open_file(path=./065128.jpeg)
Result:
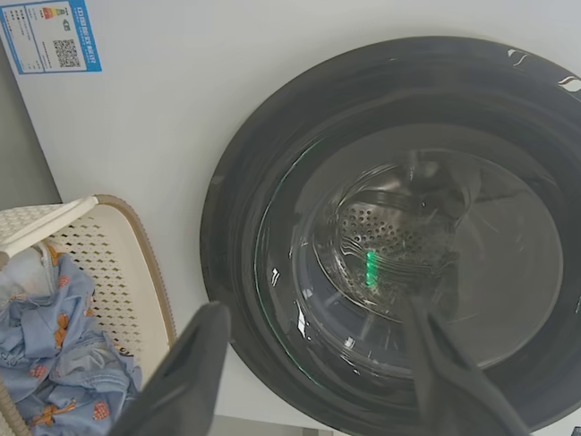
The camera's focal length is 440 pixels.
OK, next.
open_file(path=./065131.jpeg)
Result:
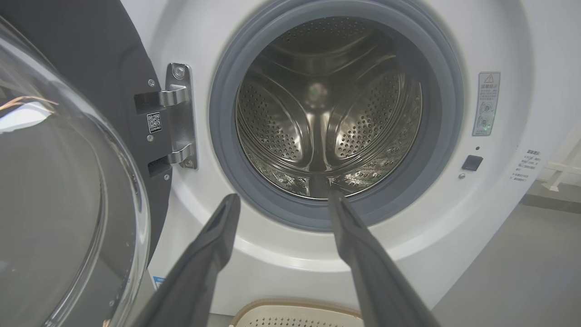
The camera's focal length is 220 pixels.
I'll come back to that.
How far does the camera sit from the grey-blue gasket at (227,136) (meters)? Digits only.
0.288
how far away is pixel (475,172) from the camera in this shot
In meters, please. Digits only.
0.304
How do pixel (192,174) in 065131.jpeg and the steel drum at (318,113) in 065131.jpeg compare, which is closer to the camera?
pixel (192,174) in 065131.jpeg
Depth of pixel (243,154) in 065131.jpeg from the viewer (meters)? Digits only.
0.322
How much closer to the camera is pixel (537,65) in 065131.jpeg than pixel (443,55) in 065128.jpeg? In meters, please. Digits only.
0.122
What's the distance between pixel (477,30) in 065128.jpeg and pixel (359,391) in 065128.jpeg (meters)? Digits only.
0.414
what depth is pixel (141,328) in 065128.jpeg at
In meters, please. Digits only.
0.594
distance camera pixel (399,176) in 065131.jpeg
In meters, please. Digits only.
0.339
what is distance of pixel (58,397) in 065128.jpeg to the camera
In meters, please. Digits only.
0.459
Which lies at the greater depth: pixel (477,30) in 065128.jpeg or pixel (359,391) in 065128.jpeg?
pixel (359,391) in 065128.jpeg
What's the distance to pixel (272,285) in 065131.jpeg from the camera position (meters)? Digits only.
0.416
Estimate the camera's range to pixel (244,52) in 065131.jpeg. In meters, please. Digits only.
0.240
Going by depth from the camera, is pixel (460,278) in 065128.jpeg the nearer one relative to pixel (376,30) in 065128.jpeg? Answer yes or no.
No
